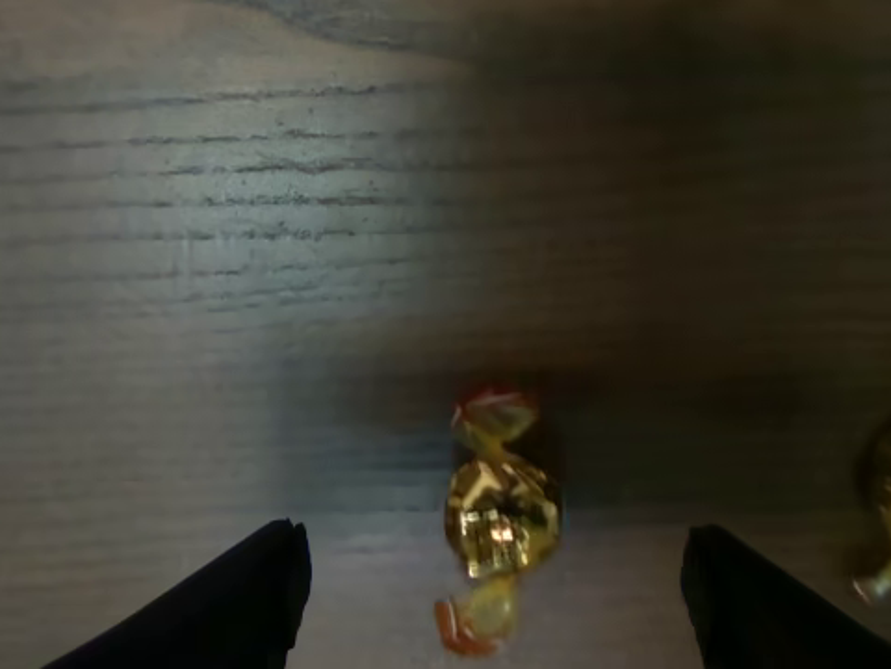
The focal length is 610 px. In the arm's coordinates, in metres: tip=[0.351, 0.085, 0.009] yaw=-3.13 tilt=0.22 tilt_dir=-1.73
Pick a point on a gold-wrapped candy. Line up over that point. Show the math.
Gold-wrapped candy: pixel (502, 506)
Where the gripper would land: (503, 496)
Error right in the image ≈ 0.000 m
Error up in the image ≈ -0.002 m
Image right, in the arm's axes = (cos(yaw), sin(yaw)) = (cos(-3.13), sin(-3.13)) = (-1.000, -0.012)
Image up, in the arm's axes = (-sin(yaw), cos(yaw)) = (0.012, -1.000)
Move = error right * image right + error up * image up = 0.000 * (-1.000, -0.012) + (-0.002) * (0.012, -1.000) = (0.000, 0.002) m
New position = tip + move = (0.351, 0.085) + (0.000, 0.002) = (0.351, 0.087) m
Length of the move = sqrt(0.000^2 + 0.002^2) = 0.002 m
Lined up to begin with (within 0.02 m)? 0.002 < 0.02, so yes
